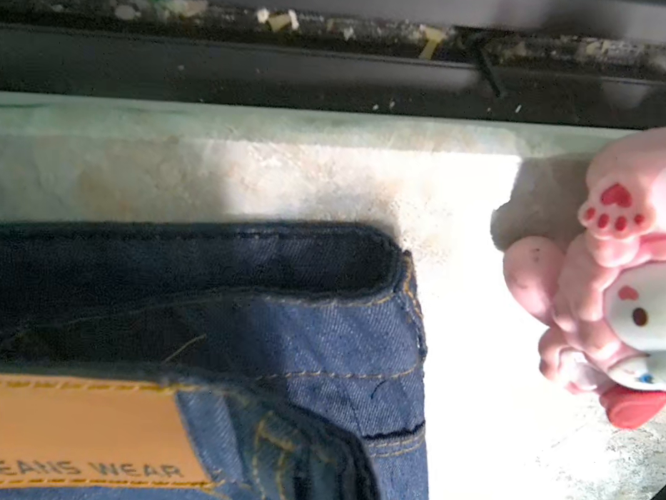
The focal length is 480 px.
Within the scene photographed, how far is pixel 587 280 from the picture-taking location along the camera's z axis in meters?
0.104

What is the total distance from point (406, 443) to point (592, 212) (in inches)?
3.81

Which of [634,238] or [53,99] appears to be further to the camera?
[53,99]

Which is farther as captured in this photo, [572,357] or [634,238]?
[572,357]

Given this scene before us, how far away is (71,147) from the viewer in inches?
4.54

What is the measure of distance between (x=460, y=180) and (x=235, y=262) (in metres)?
0.062

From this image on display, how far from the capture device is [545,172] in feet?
0.383

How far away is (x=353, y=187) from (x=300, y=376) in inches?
2.18

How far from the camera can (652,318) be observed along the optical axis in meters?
0.097

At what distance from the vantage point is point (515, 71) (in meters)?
0.115

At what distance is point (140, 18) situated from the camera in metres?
0.114

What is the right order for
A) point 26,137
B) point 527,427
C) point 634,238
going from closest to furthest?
point 634,238 → point 26,137 → point 527,427

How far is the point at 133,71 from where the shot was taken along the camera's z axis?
0.376 ft

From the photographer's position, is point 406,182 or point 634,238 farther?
point 406,182

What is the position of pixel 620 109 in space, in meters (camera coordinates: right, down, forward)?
(0.074, -0.033, 0.118)

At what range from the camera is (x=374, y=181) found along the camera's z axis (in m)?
0.120

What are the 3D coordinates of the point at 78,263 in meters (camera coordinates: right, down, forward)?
(-0.066, 0.003, 0.131)

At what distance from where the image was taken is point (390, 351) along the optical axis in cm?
13.8

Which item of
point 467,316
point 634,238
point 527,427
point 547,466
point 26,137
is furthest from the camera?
point 547,466

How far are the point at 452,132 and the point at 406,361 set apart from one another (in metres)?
0.064

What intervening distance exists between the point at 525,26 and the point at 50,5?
10.7 cm

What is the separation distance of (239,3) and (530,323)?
0.122 metres

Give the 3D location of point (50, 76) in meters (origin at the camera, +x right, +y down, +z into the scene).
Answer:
(-0.065, -0.037, 0.116)
